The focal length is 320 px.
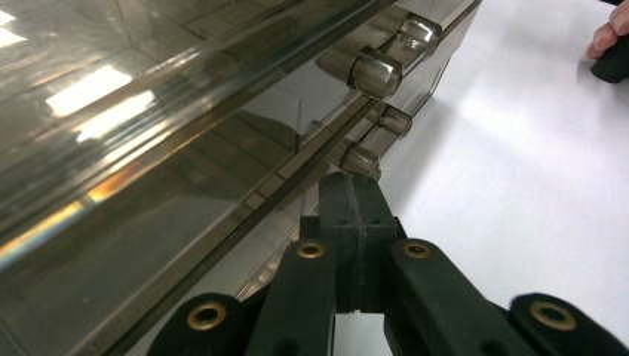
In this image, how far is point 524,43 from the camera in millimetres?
274

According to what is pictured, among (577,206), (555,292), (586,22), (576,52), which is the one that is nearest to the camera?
(555,292)

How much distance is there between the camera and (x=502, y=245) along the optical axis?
15.8 centimetres

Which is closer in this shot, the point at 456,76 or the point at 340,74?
the point at 340,74

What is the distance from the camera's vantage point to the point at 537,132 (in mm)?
209

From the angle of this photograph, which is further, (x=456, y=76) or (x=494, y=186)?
(x=456, y=76)

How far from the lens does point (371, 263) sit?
0.077 m

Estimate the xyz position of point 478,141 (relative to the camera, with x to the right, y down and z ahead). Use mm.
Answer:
(101, -23, 198)

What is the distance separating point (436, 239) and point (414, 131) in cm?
7.1

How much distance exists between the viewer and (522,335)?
0.174ft

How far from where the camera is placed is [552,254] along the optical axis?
158 mm

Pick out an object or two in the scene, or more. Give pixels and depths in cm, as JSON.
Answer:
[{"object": "person", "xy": [610, 34], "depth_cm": 23.2}, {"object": "round drawer knob", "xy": [358, 157], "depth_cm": 11.0}]

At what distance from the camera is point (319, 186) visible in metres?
0.097

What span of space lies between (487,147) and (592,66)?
0.157 m

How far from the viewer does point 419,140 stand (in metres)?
0.192

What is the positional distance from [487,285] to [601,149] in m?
0.142

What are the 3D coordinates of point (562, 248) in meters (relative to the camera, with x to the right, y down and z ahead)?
(0.125, 0.035, 0.161)

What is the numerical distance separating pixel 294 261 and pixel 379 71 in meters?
0.049
